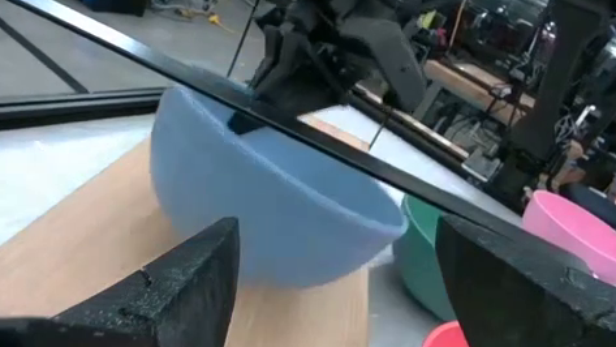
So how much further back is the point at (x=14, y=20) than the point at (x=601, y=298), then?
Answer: approximately 108.1 inches
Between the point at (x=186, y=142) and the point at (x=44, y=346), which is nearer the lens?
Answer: the point at (x=44, y=346)
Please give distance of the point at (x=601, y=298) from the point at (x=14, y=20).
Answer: approximately 141.6 inches
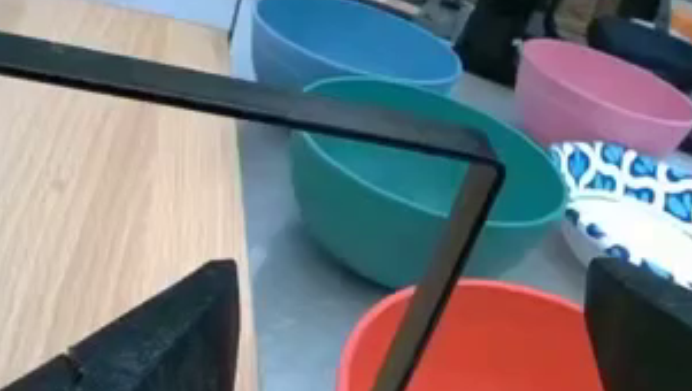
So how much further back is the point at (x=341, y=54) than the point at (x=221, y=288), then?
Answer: approximately 20.0 inches
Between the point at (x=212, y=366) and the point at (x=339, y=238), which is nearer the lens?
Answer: the point at (x=212, y=366)
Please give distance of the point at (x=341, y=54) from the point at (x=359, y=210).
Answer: approximately 10.5 inches
